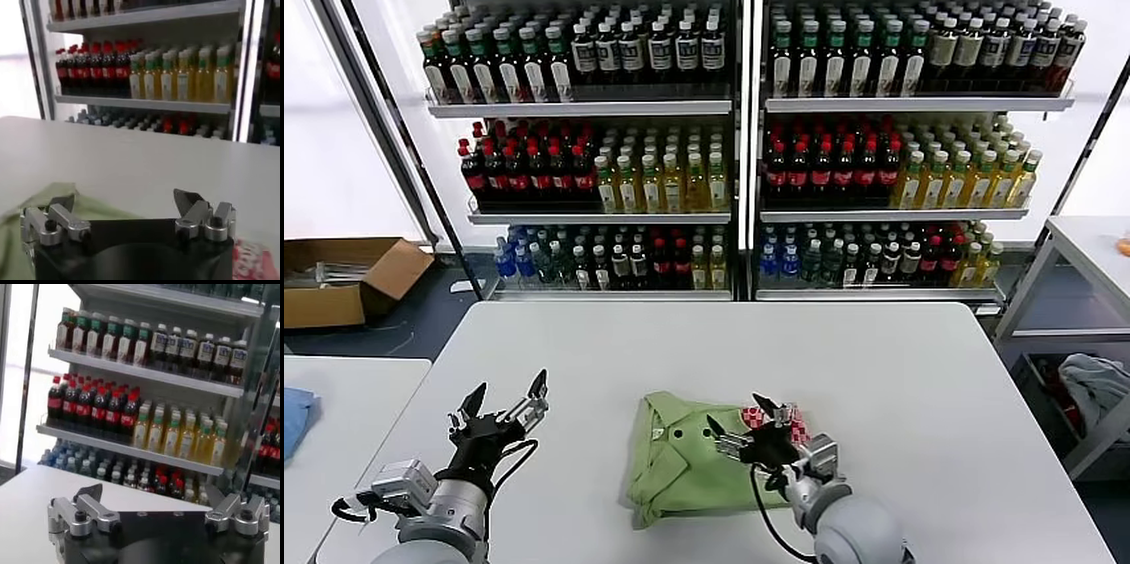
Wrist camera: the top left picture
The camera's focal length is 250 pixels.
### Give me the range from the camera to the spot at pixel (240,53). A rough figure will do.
33in

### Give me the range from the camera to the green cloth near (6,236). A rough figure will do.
12in

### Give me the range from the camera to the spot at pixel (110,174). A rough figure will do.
17in

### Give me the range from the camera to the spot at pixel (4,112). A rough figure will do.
101in

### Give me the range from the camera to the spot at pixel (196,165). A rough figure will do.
17in

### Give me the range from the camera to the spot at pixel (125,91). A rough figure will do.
46in

